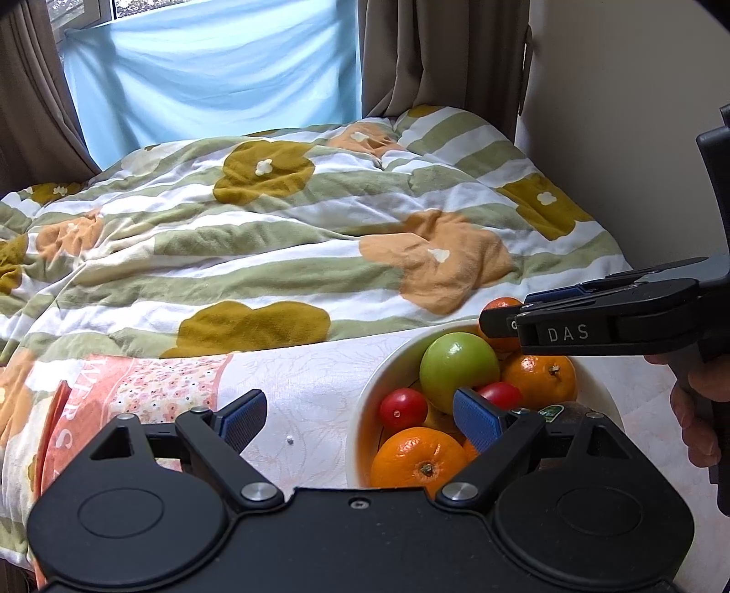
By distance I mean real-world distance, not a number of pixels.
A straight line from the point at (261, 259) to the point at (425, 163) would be 0.448 m long.
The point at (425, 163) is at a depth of 0.738 m.
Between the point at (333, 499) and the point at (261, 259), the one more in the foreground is the point at (333, 499).
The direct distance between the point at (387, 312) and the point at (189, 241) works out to 0.422 m.
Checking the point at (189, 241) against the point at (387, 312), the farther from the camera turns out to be the point at (189, 241).
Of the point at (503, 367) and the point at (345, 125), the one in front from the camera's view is the point at (503, 367).
